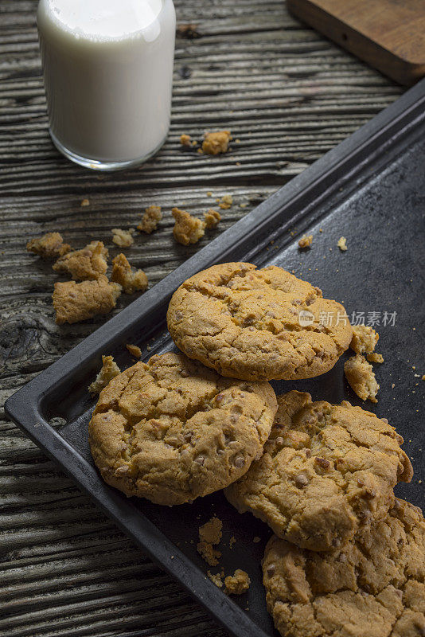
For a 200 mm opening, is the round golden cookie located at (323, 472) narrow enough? Yes
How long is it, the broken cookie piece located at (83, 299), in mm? 40 mm
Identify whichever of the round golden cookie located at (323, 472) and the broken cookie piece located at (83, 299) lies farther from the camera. The broken cookie piece
